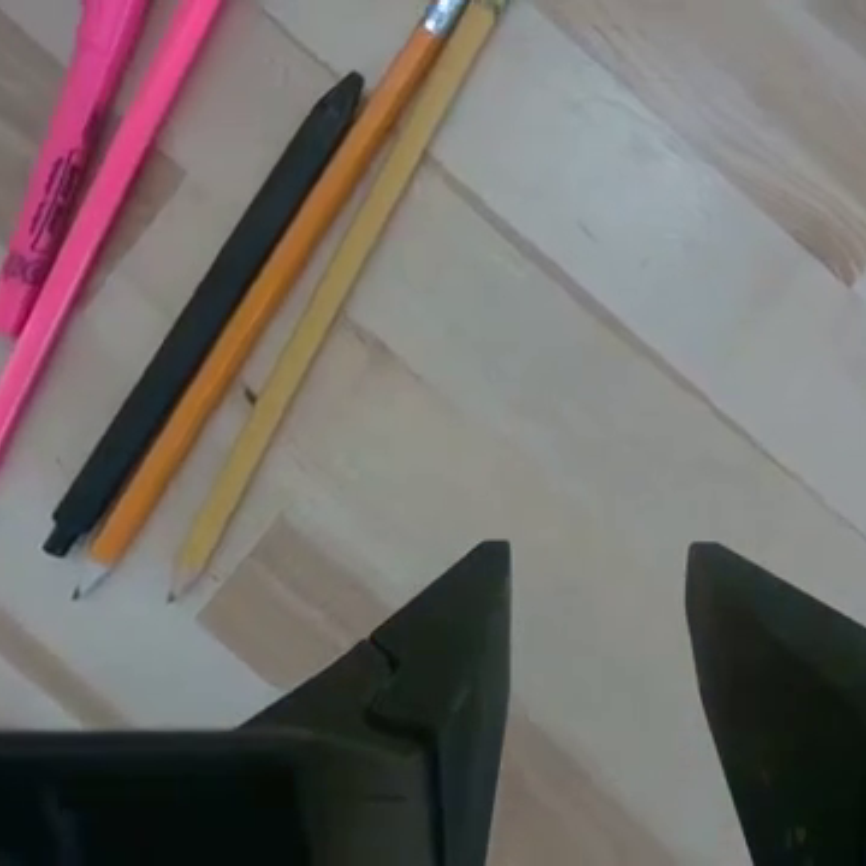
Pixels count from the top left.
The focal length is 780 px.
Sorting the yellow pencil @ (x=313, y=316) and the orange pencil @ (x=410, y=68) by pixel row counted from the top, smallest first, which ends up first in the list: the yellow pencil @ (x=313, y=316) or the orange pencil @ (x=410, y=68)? the orange pencil
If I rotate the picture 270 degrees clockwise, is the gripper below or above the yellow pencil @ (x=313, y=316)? above
